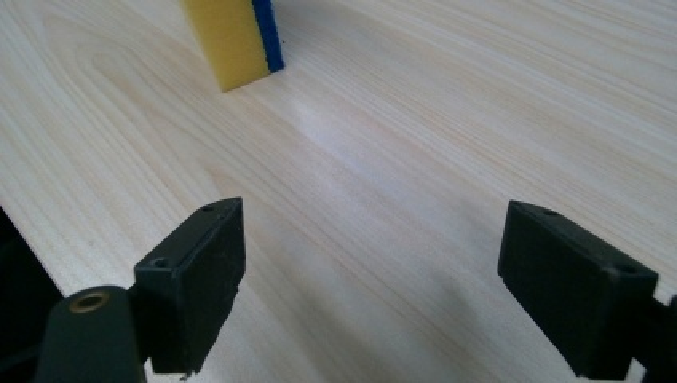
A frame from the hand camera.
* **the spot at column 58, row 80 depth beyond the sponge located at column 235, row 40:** 1 inch.
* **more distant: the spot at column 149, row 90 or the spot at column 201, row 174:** The spot at column 149, row 90.
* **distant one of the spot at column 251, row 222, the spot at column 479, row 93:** The spot at column 479, row 93.
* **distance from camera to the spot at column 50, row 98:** 7 inches.
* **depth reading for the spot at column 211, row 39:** 6 inches.
